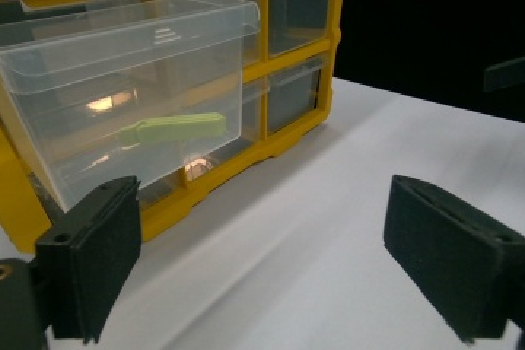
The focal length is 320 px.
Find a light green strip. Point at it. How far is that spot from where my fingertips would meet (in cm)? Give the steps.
Where the fingertips would meet: pixel (258, 196), depth ~ 11.4 cm
Light green strip: pixel (177, 127), depth ~ 16.7 cm
Forward = object depth - fingertip depth = 16.7 - 11.4 = 5.3 cm
Right of the fingertips ~ -3.8 cm
Down from the fingertips ~ -3.3 cm
Distance = sqrt(forward**2 + right**2 + down**2) = sqrt(5.3**2 + (-3.8)**2 + (-3.3)**2) = 7.3 cm
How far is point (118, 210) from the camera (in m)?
0.081
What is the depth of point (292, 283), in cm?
25.5
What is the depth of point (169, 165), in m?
0.178
